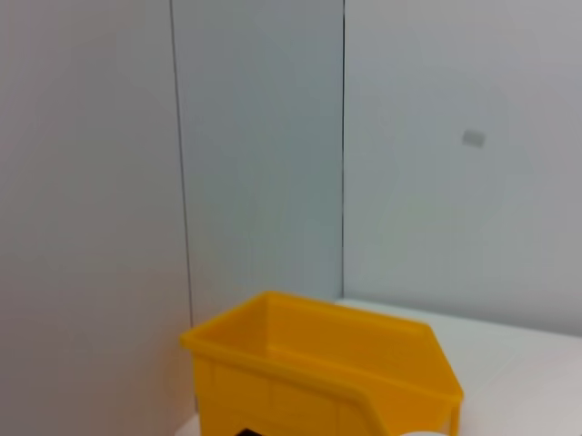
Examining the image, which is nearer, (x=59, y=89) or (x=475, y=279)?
(x=59, y=89)

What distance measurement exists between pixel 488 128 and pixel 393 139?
0.138 m

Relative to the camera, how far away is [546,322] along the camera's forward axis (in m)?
0.750

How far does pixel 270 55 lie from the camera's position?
65.9 centimetres

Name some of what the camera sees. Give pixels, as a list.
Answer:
- yellow trash can (318, 364)

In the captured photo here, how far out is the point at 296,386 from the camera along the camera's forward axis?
44.0cm

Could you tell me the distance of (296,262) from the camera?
795mm

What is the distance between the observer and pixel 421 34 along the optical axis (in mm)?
802

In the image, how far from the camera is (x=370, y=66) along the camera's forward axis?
84.3cm

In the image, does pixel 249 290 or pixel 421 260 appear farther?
pixel 421 260

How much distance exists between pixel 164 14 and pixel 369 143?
456 millimetres

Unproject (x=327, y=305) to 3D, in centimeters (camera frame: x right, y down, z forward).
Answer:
(4.3, 8.7, 56.3)

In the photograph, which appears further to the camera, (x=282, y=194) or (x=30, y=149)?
(x=282, y=194)

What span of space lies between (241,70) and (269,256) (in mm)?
242

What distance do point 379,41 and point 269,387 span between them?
57.0cm

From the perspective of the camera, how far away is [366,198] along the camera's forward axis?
89.8cm

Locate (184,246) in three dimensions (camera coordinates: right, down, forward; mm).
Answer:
(-102, 26, 557)

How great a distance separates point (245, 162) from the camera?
2.090ft
